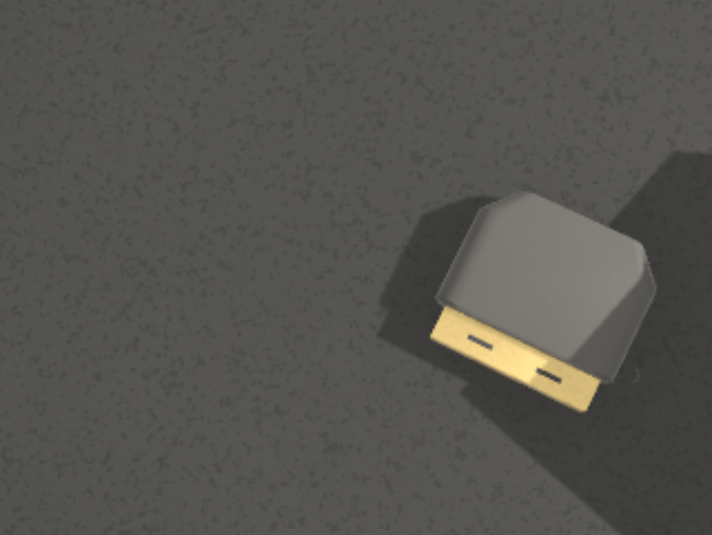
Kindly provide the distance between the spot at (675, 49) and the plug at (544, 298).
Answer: Approximately 0.054 meters.
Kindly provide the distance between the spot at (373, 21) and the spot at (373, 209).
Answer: Approximately 0.036 meters.
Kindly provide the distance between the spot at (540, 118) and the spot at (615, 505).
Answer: Approximately 0.071 meters.
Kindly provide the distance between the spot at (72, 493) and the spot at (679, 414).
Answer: Approximately 0.110 meters.
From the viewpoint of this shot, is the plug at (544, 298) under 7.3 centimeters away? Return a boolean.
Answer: False
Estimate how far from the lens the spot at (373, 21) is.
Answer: Somewhere near 0.192 meters.
